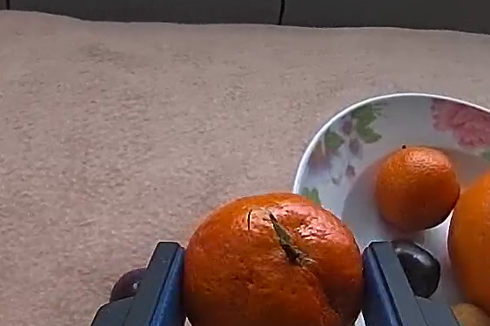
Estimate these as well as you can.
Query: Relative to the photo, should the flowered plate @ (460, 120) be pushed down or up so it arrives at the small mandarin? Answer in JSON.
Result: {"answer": "down"}
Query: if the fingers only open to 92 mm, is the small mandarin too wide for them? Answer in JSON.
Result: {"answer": false}
